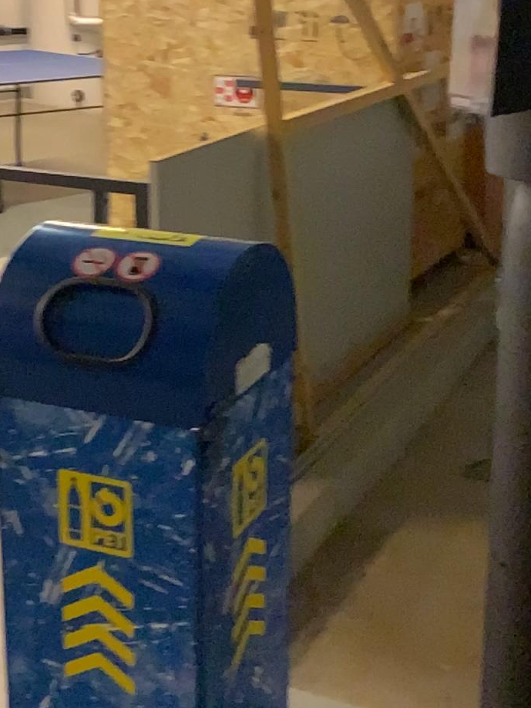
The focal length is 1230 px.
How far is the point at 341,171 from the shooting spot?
4153 millimetres

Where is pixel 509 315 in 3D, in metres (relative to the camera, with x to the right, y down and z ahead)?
(0.27, -0.04, 1.35)

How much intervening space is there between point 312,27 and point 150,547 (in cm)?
293

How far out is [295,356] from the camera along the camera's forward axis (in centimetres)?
423

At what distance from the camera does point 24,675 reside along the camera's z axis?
2066 millimetres

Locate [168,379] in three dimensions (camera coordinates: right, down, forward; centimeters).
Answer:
(-14, 4, 178)

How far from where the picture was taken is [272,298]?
199cm

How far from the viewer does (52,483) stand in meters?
1.91

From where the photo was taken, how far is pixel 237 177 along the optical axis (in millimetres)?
3521

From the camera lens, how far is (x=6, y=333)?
1863 millimetres

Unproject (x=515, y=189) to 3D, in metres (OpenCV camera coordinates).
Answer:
(0.26, -0.17, 1.27)

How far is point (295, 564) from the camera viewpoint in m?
3.13

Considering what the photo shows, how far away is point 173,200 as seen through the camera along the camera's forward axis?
11.0 feet
